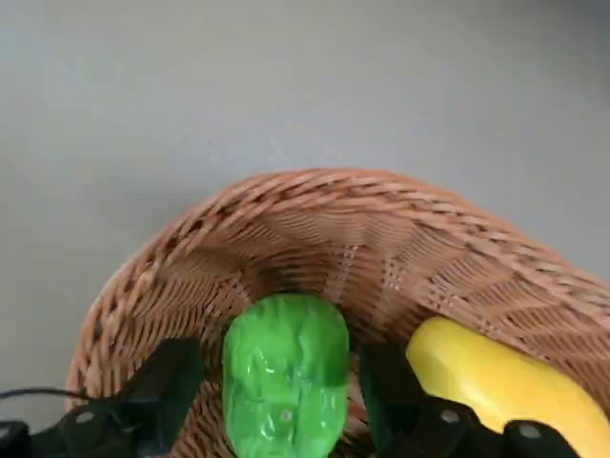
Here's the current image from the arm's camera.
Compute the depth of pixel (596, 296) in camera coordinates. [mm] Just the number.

161

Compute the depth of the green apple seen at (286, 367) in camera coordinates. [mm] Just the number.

155

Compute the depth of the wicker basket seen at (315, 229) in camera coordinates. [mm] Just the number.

192

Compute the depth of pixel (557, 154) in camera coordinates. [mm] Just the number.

224

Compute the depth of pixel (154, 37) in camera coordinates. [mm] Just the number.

219

